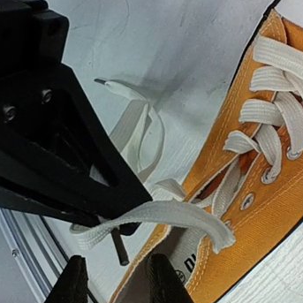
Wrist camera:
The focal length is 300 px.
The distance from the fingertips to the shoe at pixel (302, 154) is 0.097 meters.
